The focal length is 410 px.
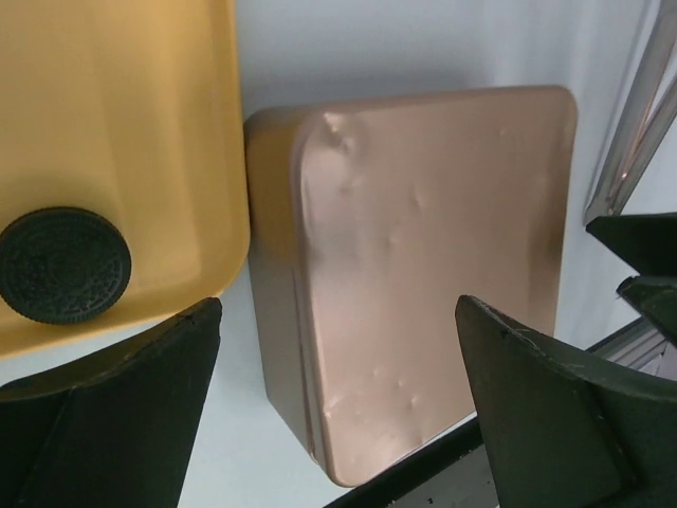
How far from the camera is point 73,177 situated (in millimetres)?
158

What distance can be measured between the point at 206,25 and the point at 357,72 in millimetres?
84

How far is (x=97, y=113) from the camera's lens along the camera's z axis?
157mm

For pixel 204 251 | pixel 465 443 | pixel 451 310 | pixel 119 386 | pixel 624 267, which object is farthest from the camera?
pixel 624 267

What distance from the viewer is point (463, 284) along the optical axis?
0.713ft

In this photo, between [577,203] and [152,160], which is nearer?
[152,160]

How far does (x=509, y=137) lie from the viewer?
0.208 meters

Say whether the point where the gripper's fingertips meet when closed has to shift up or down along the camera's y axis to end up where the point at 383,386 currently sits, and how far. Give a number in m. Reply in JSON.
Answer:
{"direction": "down", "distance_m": 0.046}

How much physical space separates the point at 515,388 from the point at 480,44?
240 millimetres

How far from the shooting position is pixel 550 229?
25.2 cm

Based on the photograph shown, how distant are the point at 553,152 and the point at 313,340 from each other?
6.80 inches

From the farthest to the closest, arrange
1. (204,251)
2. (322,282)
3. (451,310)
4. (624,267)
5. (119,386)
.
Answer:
(624,267) > (451,310) > (204,251) > (322,282) > (119,386)

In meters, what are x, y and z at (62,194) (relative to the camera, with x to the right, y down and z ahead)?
(-0.108, -0.024, 0.158)

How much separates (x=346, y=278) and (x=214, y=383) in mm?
106

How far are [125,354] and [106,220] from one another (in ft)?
0.314

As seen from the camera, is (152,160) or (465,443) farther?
(465,443)

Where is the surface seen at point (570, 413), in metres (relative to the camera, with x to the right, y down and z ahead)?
(0.042, 0.029, 0.075)

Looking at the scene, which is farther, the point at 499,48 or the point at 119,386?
the point at 499,48

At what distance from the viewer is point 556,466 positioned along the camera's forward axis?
0.264ft

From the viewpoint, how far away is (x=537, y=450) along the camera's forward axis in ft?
0.288

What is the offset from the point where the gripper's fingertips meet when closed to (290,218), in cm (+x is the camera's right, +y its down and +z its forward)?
(-1.8, -3.3, 1.1)

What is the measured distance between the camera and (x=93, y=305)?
0.169 meters

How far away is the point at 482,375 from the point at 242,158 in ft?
0.439

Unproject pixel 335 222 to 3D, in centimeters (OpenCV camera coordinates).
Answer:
(-0.2, -1.4, 16.4)

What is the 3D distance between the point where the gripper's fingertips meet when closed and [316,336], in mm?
30

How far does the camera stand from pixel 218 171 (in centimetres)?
19.0

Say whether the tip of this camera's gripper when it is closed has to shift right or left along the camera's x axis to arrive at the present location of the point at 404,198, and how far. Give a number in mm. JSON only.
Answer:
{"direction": "right", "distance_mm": 29}
